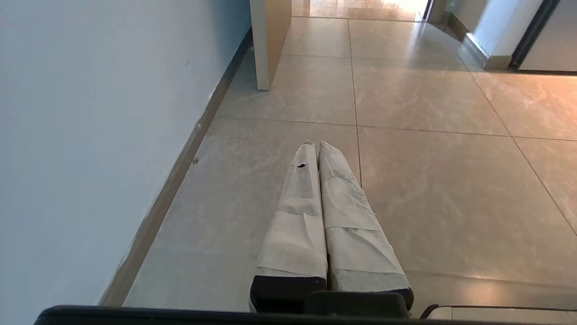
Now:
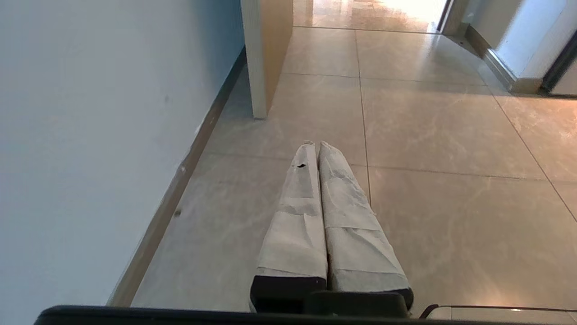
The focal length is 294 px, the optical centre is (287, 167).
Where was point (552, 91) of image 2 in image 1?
[520, 67]
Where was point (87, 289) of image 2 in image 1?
[133, 198]
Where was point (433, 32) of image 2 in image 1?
[420, 21]
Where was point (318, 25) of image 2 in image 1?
[315, 15]
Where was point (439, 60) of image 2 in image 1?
[424, 43]
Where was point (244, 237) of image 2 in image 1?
[252, 177]
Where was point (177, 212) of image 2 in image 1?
[195, 160]
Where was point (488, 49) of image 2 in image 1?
[467, 33]
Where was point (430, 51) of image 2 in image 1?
[416, 36]
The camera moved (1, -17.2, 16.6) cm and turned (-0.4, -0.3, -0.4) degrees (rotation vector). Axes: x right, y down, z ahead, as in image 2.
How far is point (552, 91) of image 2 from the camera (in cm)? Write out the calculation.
Match in image 1: (520, 67)
Lens distortion: small
Without the rotation = (520, 67) rotated by (0.4, 0.3, 0.4) degrees = (524, 66)
Parallax in x = 524 - 552 = -28 px
Pixels from centre = 524 - 287 = 237 px
Depth = (focal length * move right - pixels from centre * move ahead) / parallax = (294 * 1 - 237 * 16.6) / (-28) = (294 - 3934.2) / (-28) = -3640.2 / (-28) = 130.0 cm
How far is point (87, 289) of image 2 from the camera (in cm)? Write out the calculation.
Match in image 1: (133, 198)
Lens distortion: small
Without the rotation = (133, 198) rotated by (0.4, 0.3, 0.4) degrees = (135, 195)
Parallax in y = 195 - 289 = -94 px
Pixels from centre = 195 - 167 = 28 px
Depth = (focal length * move down - pixels from centre * move ahead) / parallax = (294 * (-17.2) - 28 * 16.6) / (-94) = (-5056.8 - 464.8) / (-94) = -5521.6 / (-94) = 58.7 cm
